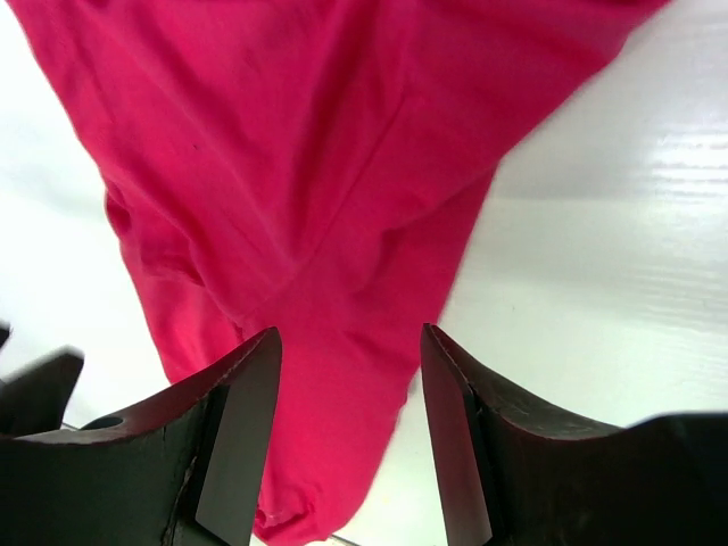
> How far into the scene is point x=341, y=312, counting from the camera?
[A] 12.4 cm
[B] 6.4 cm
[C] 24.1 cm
C
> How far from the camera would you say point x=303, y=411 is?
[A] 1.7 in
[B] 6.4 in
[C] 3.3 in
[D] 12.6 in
D
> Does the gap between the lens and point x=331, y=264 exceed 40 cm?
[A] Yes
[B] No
B
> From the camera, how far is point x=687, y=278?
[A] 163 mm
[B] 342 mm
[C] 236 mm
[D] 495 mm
A
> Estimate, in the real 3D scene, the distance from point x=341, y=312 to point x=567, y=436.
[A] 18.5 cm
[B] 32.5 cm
A
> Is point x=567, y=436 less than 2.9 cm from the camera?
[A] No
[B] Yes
A
